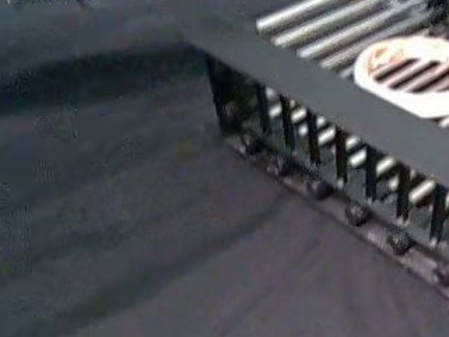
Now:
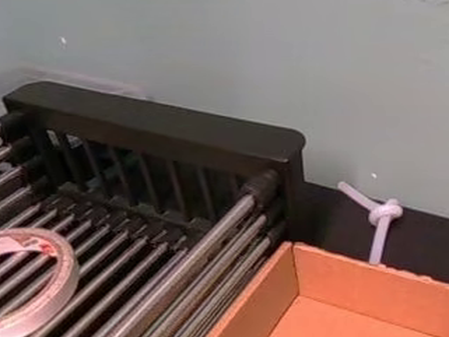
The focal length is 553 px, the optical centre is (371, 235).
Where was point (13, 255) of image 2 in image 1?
[418, 60]
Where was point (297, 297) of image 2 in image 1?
out of view
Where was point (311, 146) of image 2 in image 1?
out of view
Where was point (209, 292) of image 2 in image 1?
out of view
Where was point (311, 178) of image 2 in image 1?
out of view
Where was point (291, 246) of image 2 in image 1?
out of view
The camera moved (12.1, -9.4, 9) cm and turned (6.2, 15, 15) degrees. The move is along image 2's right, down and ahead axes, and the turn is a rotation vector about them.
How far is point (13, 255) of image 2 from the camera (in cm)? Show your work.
Same point in image 1: (418, 60)
Lens distortion: small
With the camera's turn undone = (418, 60) rotated by (-6.2, -15, -15) degrees = (235, 133)
Parallax in x = 235 - 13 = 222 px
Pixels from centre = 235 - 371 = -136 px
Depth = (focal length * move right - pixels from centre * move ahead) / parallax = (553 * 12.1 - (-136) * 9) / 222 = (6691.3 - (-1224)) / 222 = 7915.3 / 222 = 35.7 cm
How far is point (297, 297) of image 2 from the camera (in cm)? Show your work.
Same point in image 1: out of view, so can't triangulate
Depth by eye ≈ 33.0 cm
